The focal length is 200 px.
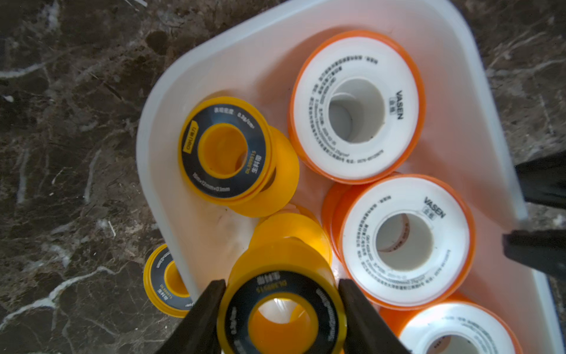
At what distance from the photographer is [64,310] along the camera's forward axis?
166 millimetres

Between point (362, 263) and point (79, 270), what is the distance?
0.219 metres

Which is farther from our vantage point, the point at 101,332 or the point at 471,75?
the point at 101,332

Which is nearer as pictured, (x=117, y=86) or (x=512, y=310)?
(x=512, y=310)

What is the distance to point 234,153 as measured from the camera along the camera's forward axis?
11.5 centimetres

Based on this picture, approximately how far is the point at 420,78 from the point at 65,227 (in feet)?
0.878

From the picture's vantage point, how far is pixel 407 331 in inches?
4.60

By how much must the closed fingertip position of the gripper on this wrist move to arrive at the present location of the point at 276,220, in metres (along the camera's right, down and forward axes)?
(-0.003, -0.022, 0.039)

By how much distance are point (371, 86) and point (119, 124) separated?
0.590 ft

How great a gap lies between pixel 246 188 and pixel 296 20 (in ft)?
0.266

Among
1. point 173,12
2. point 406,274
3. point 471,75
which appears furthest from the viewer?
point 173,12

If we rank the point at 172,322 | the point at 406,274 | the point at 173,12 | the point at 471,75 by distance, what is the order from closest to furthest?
the point at 471,75, the point at 406,274, the point at 173,12, the point at 172,322

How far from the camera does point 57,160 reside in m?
0.155

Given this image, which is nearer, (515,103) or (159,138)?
(159,138)

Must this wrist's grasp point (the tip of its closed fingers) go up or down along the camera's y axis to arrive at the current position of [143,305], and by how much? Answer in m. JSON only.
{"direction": "down", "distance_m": 0.050}

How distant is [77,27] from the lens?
14.8 cm

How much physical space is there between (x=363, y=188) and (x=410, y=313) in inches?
3.03

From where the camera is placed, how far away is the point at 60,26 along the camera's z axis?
0.147 metres

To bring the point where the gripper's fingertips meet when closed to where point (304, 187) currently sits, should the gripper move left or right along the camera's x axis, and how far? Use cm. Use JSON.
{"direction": "right", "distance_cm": 1.9}

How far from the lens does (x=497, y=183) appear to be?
9.7cm

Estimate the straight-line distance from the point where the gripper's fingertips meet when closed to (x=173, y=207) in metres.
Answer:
0.065

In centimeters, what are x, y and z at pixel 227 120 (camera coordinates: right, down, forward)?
(-3.0, -2.9, 11.1)

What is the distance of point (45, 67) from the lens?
5.89 inches

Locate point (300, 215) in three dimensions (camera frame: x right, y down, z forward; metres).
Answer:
(0.013, 0.025, 0.133)

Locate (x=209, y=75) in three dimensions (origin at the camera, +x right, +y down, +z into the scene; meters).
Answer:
(-0.035, -0.047, 0.098)

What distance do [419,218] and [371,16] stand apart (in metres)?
0.101

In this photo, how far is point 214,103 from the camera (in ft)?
0.365
